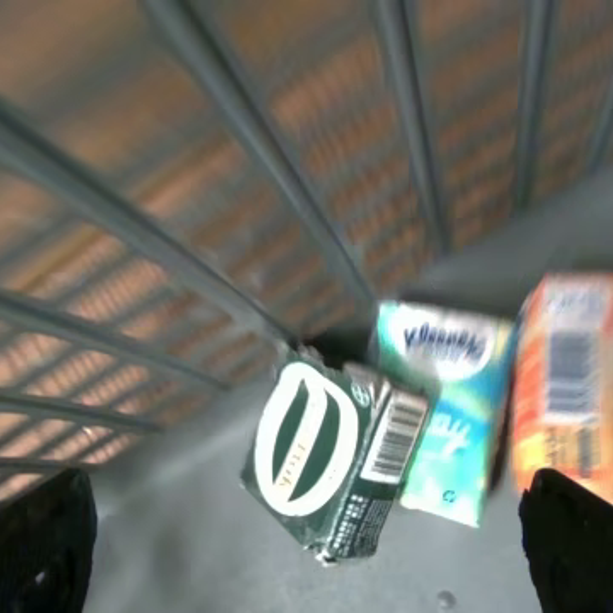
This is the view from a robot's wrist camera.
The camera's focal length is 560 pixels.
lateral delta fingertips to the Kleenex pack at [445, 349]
Right: 2.1 in
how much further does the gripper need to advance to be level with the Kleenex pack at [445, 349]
4.1 in
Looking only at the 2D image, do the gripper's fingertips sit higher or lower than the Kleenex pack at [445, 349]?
Lower
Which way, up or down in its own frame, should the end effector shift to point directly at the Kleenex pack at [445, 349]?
Down
